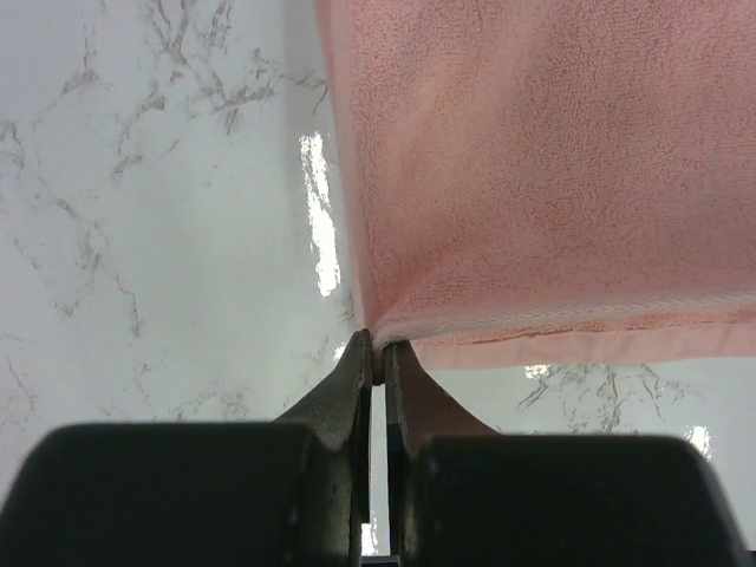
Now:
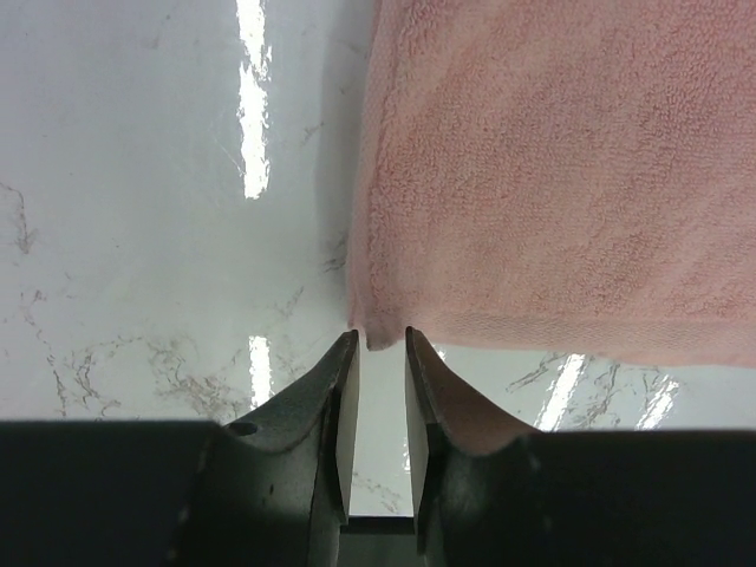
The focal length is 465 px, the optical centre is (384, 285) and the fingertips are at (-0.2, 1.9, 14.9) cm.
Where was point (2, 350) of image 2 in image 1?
[122, 414]
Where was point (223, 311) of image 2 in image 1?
[272, 364]
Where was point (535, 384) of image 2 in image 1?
[541, 401]
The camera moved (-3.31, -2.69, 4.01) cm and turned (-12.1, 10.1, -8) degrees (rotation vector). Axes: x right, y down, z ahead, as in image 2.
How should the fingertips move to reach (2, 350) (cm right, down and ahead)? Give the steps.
In image 1: (122, 414)
Lens distortion: small
Corrected for the turn = (122, 414) rotated by (12.1, -10.1, 8) degrees = (0, 276)
Parallax in y = 276 - 350 = -74 px
Pixels from centre = 276 - 285 = -9 px
Depth = (focal length · move down - pixels from centre · move ahead) / parallax = (465 · (-2.69) - (-9) · 4.01) / (-74) = (-1250.85 - (-36.09)) / (-74) = -1214.76 / (-74) = 16.4 cm
Right of the camera ≈ -13.7 cm
Down from the camera ≈ 2.3 cm
Offset = (right, down, depth) - fingertips = (-13.7, 2.3, 16.4) - (-0.2, 1.9, 14.9) = (-13.5, 0.4, 1.5) cm
Between the fingers? no
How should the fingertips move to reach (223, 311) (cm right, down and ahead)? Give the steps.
In image 1: (272, 364)
Lens distortion: small
Corrected for the turn = (272, 364) rotated by (12.1, -10.1, 8) degrees = (178, 244)
Parallax in y = 244 - 311 = -67 px
Pixels from centre = 244 - 285 = -41 px
Depth = (focal length · move down - pixels from centre · move ahead) / parallax = (465 · (-2.69) - (-41) · 4.01) / (-67) = (-1250.85 - (-164.41)) / (-67) = -1086.44 / (-67) = 16.2 cm
Right of the camera = (x - centre x) · depth / focal length = (223 - 384) · 16.2 / 465 = -5.6 cm
Down from the camera = (y - centre y) · depth / focal length = (311 - 285) · 16.2 / 465 = 0.9 cm
Offset = (right, down, depth) - fingertips = (-5.6, 0.9, 16.2) - (-0.2, 1.9, 14.9) = (-5.4, -1.0, 1.3) cm
Between the fingers? no
